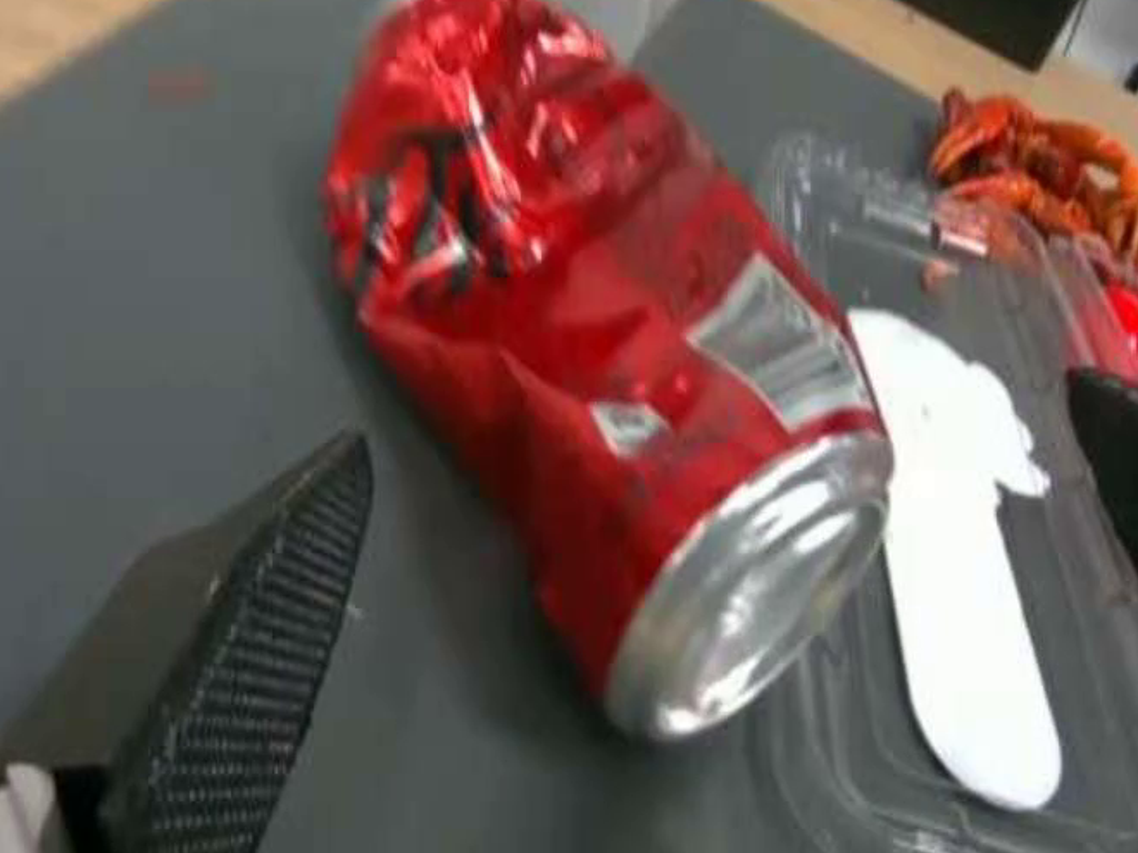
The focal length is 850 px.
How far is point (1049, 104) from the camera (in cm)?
54.7
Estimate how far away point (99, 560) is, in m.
0.13
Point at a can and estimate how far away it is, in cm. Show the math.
Location: (592, 331)
Edges: (438, 433), (767, 222)
Size in the image = sqrt((767 - 438)^2 + (433 - 222)^2) = 391 px
Real size: about 7.1 cm
Distance = focal length * real size / size in the image = 850 * 7.1 / 391 = 15.4 cm
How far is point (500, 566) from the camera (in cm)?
16.1
